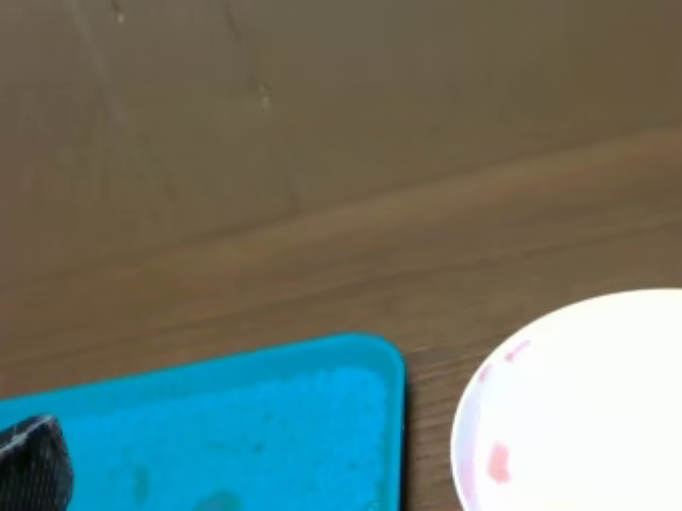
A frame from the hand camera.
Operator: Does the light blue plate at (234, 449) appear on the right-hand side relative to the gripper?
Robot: nope
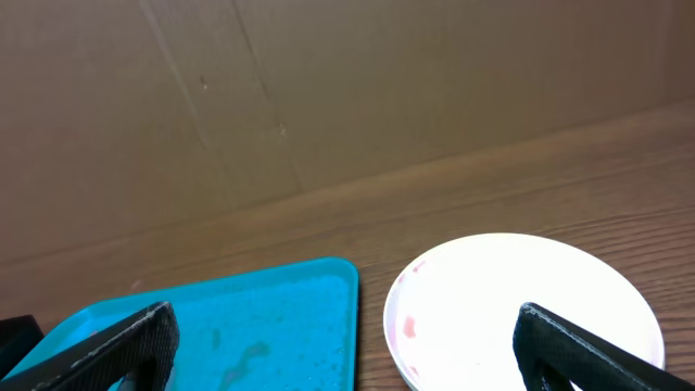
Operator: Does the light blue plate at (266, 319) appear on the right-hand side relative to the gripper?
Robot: nope
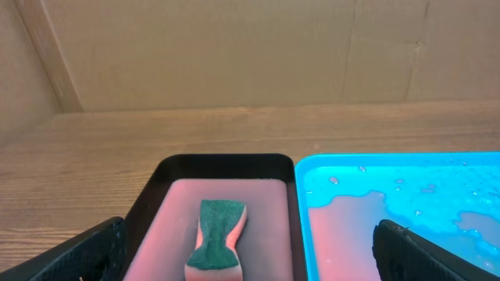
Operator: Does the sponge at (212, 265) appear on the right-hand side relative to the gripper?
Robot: nope
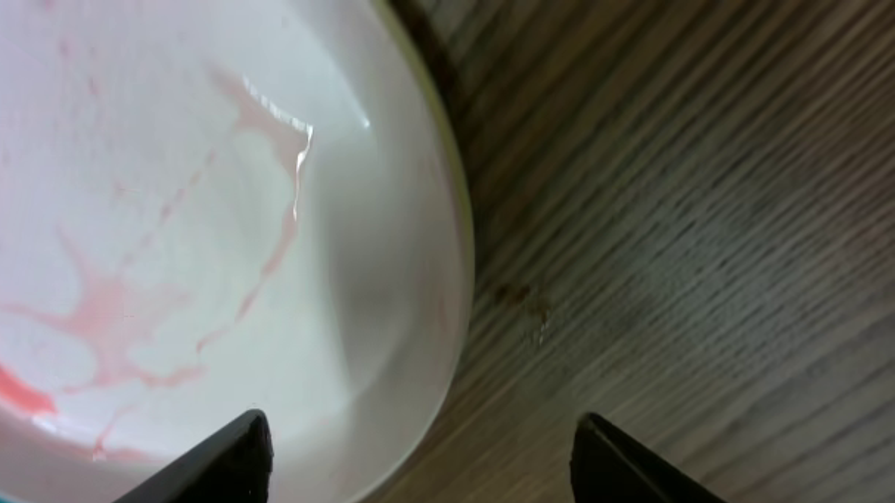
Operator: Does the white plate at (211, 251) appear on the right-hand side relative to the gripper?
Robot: nope
